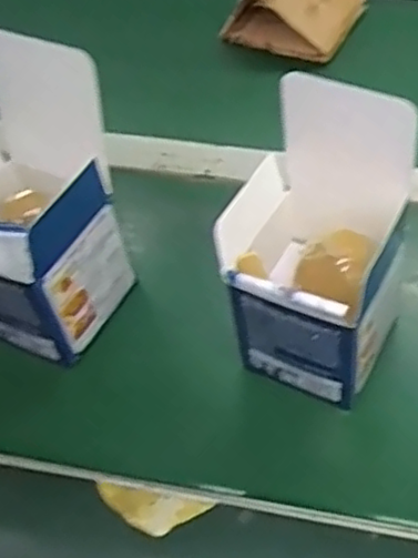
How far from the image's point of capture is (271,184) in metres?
0.441

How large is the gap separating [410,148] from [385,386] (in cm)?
17.7

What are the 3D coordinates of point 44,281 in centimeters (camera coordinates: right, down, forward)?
(-9.5, 0.0, 45.4)

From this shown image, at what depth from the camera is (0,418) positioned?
545mm

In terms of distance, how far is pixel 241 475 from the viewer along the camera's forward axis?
490mm

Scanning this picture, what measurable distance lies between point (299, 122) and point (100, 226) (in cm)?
15.3

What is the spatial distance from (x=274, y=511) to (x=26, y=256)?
205mm

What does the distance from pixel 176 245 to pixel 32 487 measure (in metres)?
0.273

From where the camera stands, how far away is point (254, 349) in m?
0.470

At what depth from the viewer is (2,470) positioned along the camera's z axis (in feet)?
1.538

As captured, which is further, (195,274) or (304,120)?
(195,274)

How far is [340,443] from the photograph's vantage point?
0.483 metres

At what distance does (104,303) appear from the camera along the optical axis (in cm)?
51.8

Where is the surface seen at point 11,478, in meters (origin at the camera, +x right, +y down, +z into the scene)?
(-0.115, 0.118, 0.469)

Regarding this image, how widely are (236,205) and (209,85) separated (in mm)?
477

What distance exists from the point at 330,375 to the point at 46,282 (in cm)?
18.0

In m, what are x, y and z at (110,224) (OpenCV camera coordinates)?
(-0.063, -0.037, 0.496)

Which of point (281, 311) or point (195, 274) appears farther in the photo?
point (195, 274)

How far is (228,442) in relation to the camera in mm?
493

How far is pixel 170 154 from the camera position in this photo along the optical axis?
62.7 centimetres
